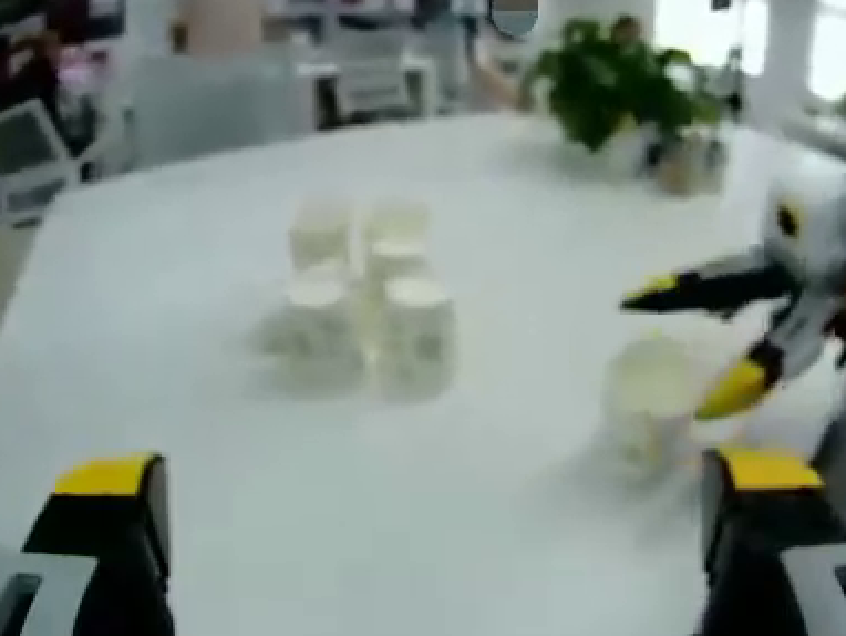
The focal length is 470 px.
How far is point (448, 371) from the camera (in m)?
0.374
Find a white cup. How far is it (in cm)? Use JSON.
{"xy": [421, 326], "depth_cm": 34.4}
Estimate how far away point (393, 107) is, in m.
3.050
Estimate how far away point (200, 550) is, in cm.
23.2
